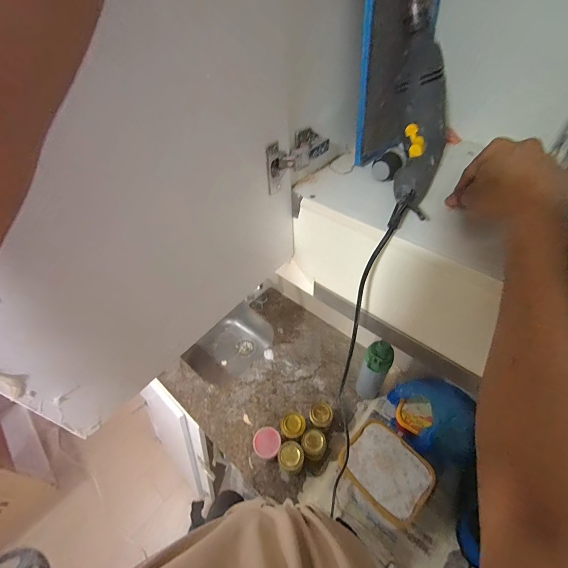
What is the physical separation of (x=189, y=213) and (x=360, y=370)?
0.882 m

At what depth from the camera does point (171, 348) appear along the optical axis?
383 mm

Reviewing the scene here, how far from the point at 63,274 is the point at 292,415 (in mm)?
790

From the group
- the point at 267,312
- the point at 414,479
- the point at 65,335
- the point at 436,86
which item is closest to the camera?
the point at 65,335

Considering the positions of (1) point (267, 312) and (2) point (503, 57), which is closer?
(2) point (503, 57)

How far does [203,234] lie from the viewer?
1.238 feet

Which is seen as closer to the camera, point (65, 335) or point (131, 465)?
point (65, 335)

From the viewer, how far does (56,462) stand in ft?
6.031

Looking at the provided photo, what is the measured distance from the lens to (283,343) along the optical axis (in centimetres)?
118.9

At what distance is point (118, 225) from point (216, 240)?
0.125 m

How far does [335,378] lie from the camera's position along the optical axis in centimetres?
107.9

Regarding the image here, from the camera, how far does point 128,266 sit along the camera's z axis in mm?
320

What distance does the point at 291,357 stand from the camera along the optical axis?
3.749 feet

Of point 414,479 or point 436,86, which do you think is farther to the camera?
point 414,479

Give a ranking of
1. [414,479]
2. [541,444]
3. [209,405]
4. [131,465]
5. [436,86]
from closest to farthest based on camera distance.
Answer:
[541,444] < [436,86] < [414,479] < [209,405] < [131,465]

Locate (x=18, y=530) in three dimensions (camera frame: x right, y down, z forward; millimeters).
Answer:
(-1470, 1369, 1634)

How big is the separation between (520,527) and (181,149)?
1.446 ft

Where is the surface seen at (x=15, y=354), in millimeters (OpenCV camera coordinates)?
(-227, 60, 249)

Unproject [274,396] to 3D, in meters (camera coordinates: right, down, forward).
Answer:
(-0.034, 0.399, 1.048)

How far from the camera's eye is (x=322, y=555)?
1.143ft

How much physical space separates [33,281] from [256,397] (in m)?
0.908

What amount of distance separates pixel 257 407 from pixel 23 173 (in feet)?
3.302

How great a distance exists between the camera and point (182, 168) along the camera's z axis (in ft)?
1.040
